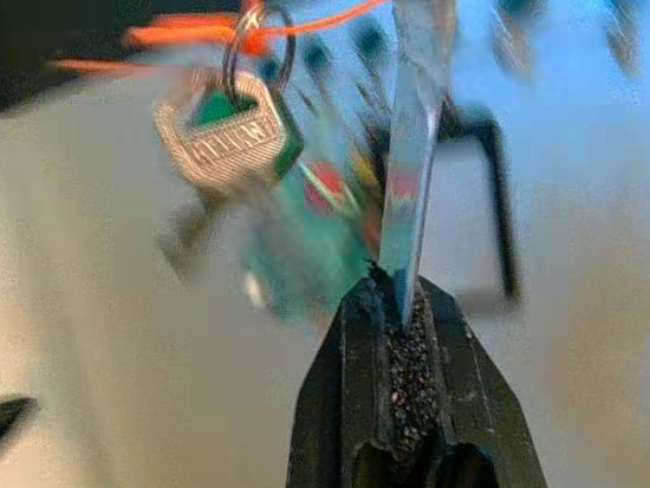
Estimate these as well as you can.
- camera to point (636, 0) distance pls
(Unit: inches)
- 7.0 in
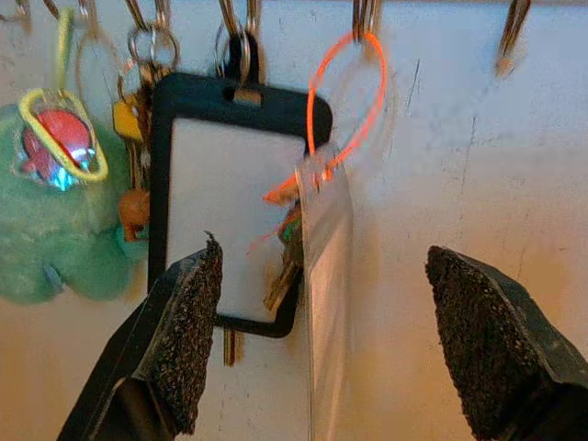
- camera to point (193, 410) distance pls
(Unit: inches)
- 3.2 in
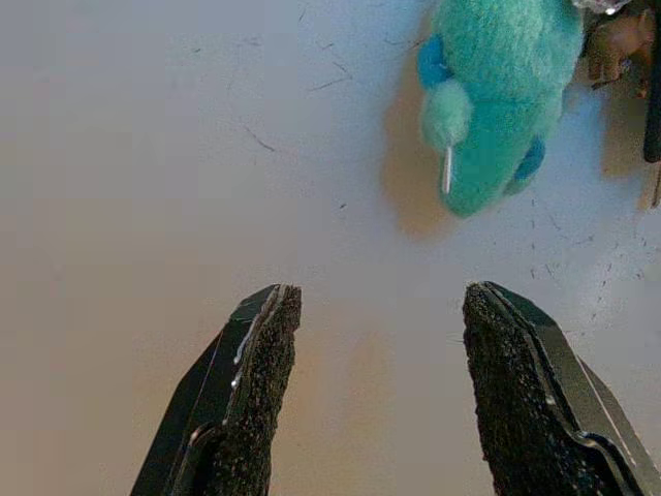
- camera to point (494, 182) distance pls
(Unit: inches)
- 5.2 in
